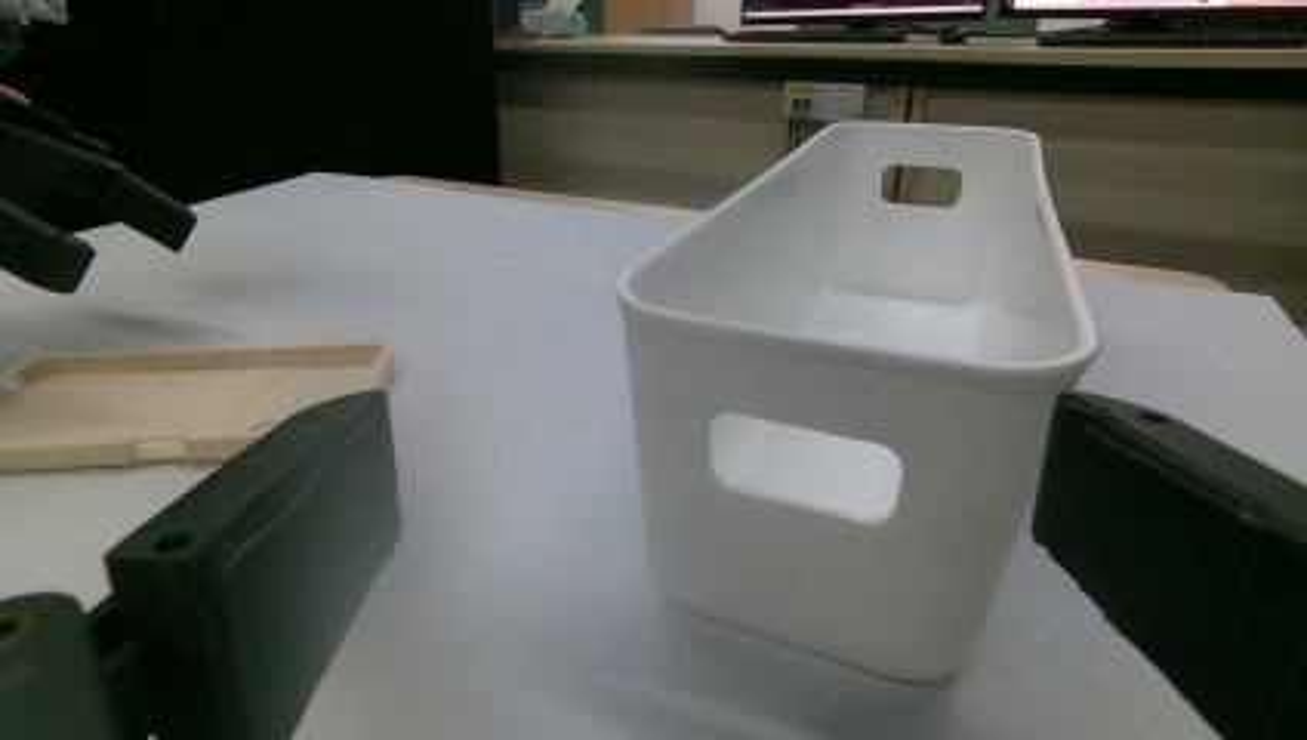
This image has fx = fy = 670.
To fit around the white bin at (x=904, y=291), the fingers should spread 90 mm.
Of the white bin at (x=904, y=291) and the beige case at (x=152, y=408), the camera is farther from the white bin.
The segment joining the beige case at (x=152, y=408) and the white bin at (x=904, y=291) has a length of 373 mm.
